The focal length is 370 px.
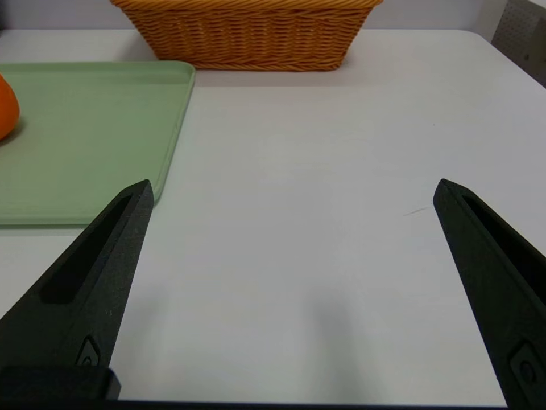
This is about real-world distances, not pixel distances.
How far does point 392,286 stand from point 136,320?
5.91 inches

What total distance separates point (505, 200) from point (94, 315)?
30.1cm

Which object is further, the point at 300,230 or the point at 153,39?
the point at 153,39

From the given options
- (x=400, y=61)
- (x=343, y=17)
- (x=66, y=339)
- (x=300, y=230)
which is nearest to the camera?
(x=66, y=339)

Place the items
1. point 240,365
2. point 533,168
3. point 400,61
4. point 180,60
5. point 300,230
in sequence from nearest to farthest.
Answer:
point 240,365 → point 300,230 → point 533,168 → point 180,60 → point 400,61

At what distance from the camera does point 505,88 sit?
428 millimetres

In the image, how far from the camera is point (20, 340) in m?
0.062

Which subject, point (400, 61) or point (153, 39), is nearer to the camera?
point (153, 39)

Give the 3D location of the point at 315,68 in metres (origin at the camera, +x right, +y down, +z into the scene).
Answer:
(0.051, -0.165, 0.450)

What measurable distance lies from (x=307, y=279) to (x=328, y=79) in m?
0.289

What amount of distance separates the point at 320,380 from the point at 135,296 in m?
0.114

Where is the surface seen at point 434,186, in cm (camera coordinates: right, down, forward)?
(12.8, -1.5, 29.5)

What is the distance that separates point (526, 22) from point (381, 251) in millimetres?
847

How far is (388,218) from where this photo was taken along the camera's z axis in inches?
10.53

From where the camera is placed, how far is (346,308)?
21.2 cm

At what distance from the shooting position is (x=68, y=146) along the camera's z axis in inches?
12.75

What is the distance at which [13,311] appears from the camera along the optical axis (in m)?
0.067

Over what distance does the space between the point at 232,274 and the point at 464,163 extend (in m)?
0.224

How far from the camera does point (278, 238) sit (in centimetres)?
25.1

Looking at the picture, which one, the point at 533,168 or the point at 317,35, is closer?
the point at 533,168

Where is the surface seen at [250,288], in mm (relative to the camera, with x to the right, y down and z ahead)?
(-14, 50, 220)

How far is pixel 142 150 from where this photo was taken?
0.321m

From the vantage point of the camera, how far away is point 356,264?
0.236 m
